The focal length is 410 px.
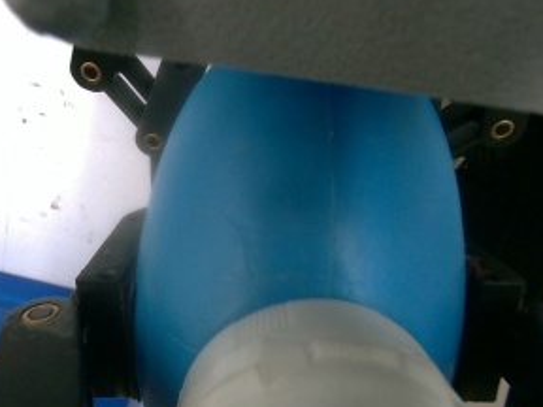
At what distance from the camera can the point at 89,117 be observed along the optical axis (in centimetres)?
32.9

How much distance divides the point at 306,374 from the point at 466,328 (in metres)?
0.044

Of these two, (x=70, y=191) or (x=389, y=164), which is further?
(x=70, y=191)

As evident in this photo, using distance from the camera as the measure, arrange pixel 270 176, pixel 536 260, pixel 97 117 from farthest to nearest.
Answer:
pixel 536 260 > pixel 97 117 > pixel 270 176

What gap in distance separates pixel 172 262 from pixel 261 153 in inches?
0.93

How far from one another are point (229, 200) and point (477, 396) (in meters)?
0.061

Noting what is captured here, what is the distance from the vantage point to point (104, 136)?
0.334 m

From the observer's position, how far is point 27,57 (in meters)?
0.315

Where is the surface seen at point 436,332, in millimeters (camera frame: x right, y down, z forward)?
(28, 22, 72)

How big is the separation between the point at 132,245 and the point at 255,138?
0.037 meters

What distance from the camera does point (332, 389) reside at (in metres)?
0.047

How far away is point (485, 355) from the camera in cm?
7.9

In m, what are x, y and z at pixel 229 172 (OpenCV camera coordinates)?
(-0.007, -0.005, 0.068)

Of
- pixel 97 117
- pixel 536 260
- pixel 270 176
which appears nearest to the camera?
pixel 270 176

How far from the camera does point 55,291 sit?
1.166ft

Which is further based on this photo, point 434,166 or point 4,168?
point 4,168

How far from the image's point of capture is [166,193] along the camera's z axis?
7.2 centimetres

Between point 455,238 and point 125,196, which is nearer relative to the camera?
point 455,238

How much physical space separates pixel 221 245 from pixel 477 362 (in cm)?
5.4

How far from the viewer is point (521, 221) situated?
401mm

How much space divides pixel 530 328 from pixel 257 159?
5.2 cm

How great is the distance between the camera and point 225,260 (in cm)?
6.5

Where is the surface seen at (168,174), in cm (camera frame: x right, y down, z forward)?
(-1.9, -0.5, 7.3)
